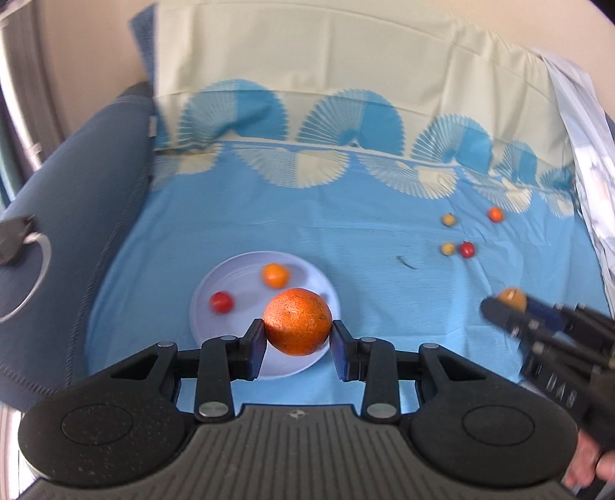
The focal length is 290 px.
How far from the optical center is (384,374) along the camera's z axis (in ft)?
0.251

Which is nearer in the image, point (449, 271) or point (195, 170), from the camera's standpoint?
point (449, 271)

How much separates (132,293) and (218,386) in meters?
0.383

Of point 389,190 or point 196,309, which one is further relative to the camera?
point 389,190

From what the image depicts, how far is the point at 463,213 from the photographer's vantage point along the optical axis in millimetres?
556

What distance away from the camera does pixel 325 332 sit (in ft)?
0.435

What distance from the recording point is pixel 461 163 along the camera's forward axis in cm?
66.2

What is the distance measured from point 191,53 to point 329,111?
1.114ft

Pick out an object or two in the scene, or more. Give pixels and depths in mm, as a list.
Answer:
- red fruit (221, 302): 360 mm
- small dark stem (404, 263): 459 mm
- small orange fruit (275, 275): 395 mm
- tan fruit (448, 219): 518 mm
- white plate (246, 265): 415 mm
- dark blue sofa (77, 200): 321 mm

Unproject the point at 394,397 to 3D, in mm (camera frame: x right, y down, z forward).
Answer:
(24, 36, 65)

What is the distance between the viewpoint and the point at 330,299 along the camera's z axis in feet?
1.264

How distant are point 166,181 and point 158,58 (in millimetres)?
299

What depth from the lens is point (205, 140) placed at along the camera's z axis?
582mm

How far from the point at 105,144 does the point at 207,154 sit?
23.6cm

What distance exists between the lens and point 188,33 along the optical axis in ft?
1.431

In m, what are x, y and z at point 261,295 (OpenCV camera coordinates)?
(-0.054, 0.052, 0.397)

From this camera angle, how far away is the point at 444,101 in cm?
57.5

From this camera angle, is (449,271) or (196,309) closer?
(196,309)
